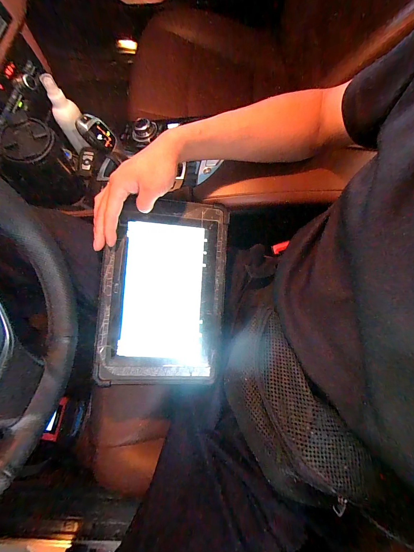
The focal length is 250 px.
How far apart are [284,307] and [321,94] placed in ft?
1.119

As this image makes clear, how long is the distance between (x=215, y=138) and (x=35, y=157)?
296 millimetres

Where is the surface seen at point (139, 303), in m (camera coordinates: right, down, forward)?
(-0.119, 0.049, 0.435)

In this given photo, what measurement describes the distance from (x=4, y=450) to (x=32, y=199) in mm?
436

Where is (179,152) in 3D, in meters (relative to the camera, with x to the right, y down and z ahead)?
(-0.040, -0.181, 0.362)

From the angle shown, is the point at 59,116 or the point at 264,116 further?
the point at 59,116

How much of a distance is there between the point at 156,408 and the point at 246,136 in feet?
1.713

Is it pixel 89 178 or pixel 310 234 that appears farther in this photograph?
pixel 89 178

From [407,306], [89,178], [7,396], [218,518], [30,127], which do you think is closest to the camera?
[407,306]

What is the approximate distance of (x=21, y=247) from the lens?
0.299m

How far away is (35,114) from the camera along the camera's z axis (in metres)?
0.494

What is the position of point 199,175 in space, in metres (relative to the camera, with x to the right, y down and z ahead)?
(-0.015, -0.201, 0.493)

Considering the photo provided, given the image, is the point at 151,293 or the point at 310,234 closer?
the point at 310,234

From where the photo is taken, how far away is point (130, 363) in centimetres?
39.1

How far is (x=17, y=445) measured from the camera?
0.881 feet

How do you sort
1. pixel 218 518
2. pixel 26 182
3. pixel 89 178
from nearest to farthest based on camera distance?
pixel 218 518, pixel 26 182, pixel 89 178

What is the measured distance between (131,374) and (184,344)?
0.312 ft

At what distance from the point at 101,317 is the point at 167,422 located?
0.871 ft

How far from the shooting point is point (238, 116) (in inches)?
15.08

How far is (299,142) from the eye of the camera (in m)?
0.409

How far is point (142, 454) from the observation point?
47.8cm

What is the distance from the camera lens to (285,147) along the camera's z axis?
0.413 m

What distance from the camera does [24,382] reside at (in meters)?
0.290
